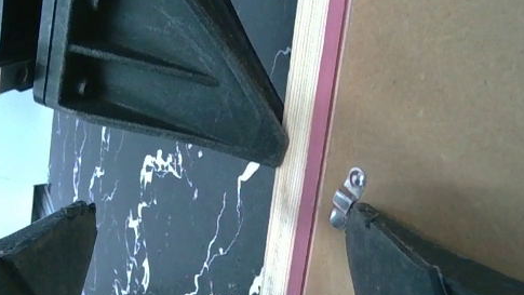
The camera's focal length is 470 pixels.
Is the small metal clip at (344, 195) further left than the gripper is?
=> no
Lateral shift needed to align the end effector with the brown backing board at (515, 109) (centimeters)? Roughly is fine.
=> Looks like 7 centimeters right.
